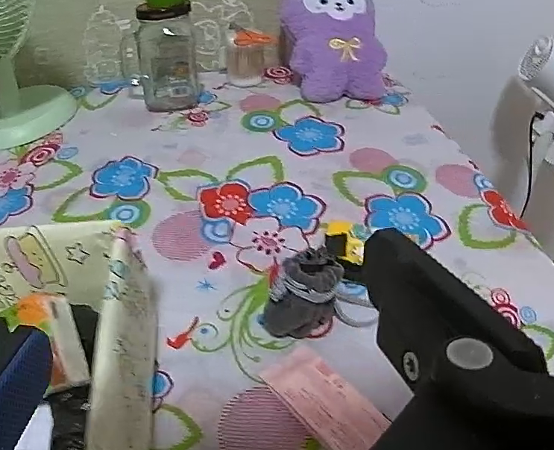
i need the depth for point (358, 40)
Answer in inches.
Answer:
22.8 in or so.
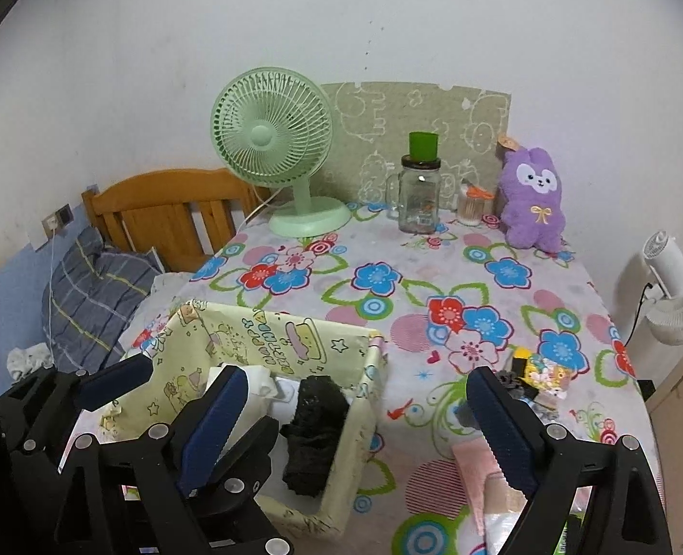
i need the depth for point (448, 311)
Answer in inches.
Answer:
14.6 in or so.
